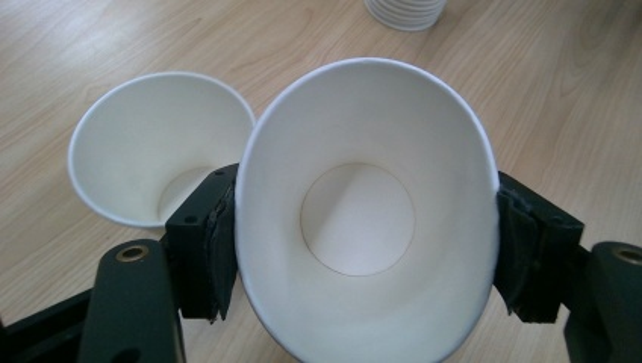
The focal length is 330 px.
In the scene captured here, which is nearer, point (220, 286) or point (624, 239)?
point (220, 286)

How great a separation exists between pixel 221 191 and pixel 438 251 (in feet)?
0.23

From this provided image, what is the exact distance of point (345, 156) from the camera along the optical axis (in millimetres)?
137

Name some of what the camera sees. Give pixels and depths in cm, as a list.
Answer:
- cup (364, 220): 13.9 cm

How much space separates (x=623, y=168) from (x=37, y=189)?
414 millimetres

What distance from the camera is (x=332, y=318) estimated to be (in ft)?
0.31

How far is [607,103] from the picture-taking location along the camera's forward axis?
28.6 cm

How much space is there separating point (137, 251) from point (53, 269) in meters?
0.16

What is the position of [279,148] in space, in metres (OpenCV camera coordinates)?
(-0.012, -0.009, 0.098)

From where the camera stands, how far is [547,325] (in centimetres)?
19.6

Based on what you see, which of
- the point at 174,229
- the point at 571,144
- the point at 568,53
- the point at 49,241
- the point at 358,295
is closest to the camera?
the point at 174,229

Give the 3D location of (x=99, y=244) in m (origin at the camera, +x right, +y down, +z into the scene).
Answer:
(-0.126, 0.036, 0.187)

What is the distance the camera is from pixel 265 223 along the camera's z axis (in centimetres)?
9.9

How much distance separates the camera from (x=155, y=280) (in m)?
0.06

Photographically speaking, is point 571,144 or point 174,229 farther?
point 571,144

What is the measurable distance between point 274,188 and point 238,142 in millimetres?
79

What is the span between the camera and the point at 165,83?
146 millimetres

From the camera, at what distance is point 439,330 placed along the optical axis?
0.08m
